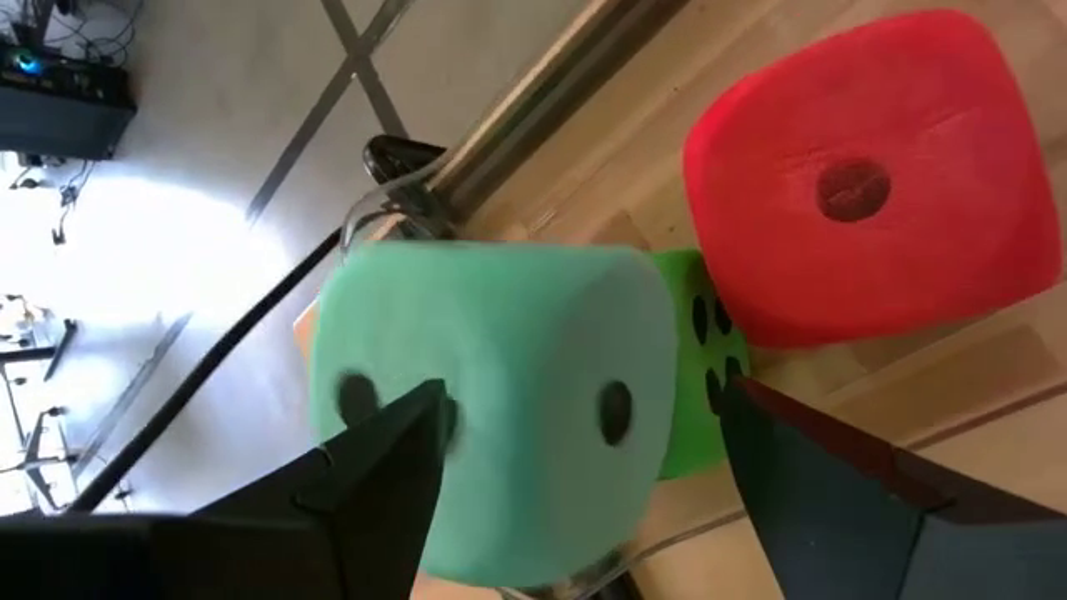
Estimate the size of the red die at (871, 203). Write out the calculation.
True size ≈ 7.8 cm
Edge pixels: (824, 40), (908, 328)
Size in the image = √((908 − 824)² + (328 − 40)²) = 300 px
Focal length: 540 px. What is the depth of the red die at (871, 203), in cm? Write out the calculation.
Depth = focal length × true size ÷ size in the image = 540 × 7.8 ÷ 300 = 14.0 cm
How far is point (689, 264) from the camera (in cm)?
18.3
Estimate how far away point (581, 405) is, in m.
0.125
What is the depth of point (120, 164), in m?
2.754
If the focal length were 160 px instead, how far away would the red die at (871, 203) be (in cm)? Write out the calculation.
Depth = focal length × true size ÷ size in the image = 160 × 7.8 ÷ 300 = 4.2 cm
